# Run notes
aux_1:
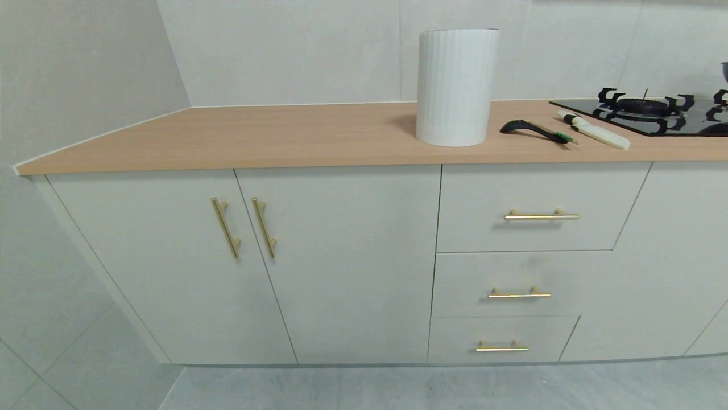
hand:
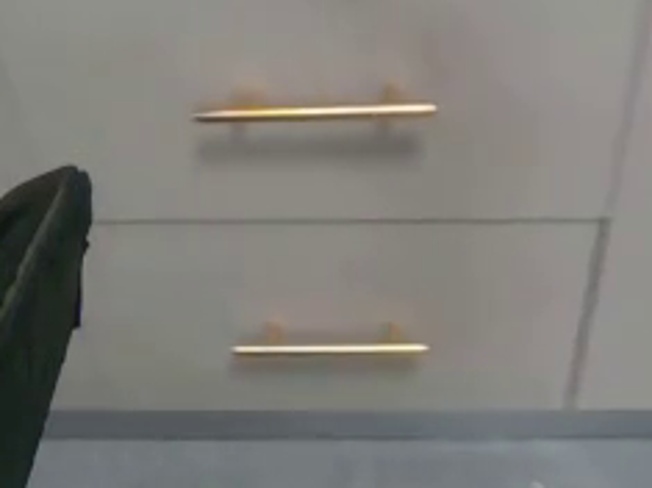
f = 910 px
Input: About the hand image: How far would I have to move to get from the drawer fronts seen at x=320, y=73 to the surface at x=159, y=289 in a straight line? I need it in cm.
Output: 24.4 centimetres
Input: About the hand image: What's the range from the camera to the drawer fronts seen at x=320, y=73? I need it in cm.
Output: 59.8 centimetres
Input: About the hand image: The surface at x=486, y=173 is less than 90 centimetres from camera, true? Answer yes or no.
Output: yes
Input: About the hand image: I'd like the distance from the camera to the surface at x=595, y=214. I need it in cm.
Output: 67.7 centimetres
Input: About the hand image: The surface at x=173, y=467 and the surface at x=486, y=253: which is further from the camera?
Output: the surface at x=173, y=467
